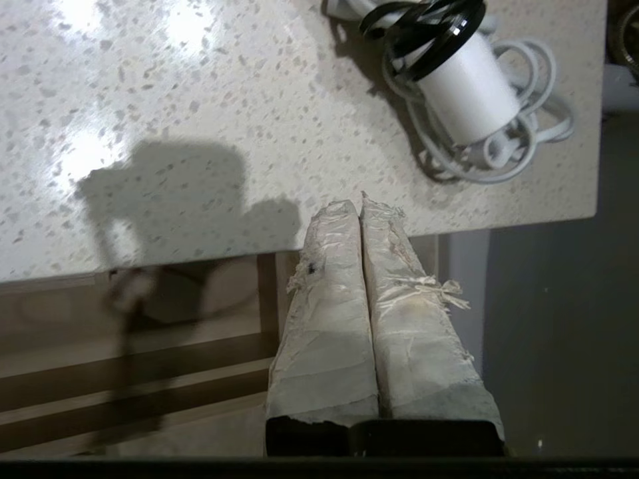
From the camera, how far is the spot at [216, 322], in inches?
about 31.0 in

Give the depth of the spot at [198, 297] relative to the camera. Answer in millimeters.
about 767 mm

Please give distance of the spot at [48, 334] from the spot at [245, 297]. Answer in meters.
about 0.321 m

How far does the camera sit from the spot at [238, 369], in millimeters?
about 809 mm

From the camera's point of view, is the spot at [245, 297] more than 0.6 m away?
yes

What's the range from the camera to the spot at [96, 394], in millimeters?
about 701 mm

